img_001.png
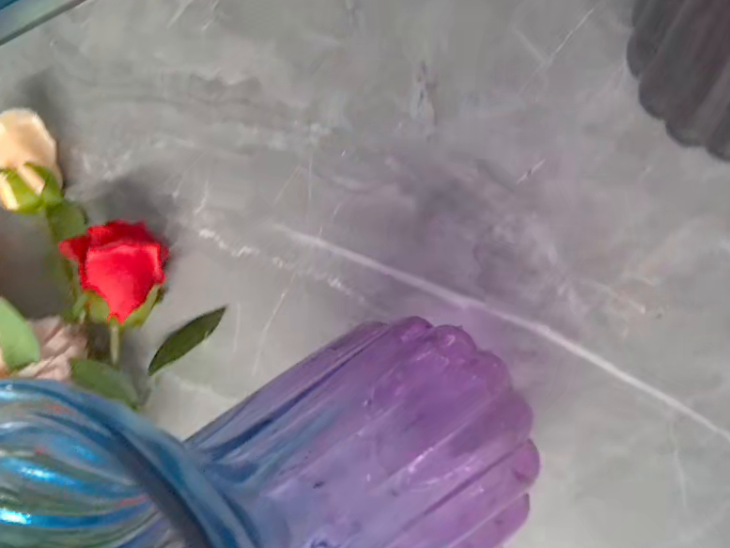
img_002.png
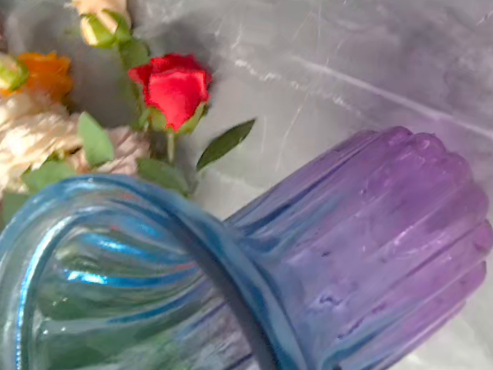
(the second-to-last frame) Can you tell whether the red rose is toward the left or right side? left
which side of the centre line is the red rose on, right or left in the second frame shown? left
